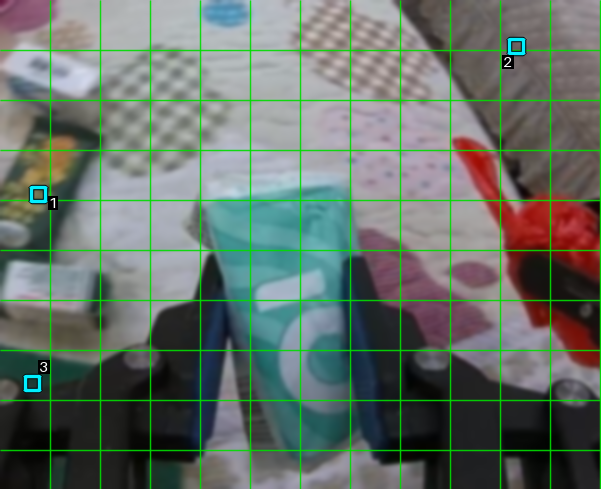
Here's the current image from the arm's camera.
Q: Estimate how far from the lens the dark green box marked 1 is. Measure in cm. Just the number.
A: 23.1
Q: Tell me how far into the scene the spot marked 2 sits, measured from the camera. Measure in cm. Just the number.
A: 87.3
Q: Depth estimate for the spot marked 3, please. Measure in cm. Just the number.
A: 17.5
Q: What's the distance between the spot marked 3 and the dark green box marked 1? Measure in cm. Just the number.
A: 10.8
